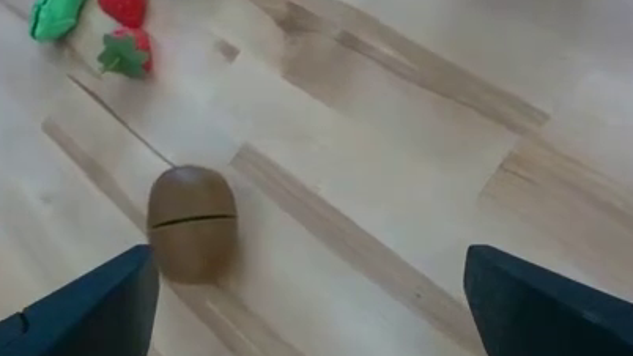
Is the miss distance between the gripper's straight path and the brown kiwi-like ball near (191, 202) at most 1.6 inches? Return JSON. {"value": false}
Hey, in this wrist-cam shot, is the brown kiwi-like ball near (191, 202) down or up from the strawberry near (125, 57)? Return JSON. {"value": "down"}
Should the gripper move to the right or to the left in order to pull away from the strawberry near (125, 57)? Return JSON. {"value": "right"}
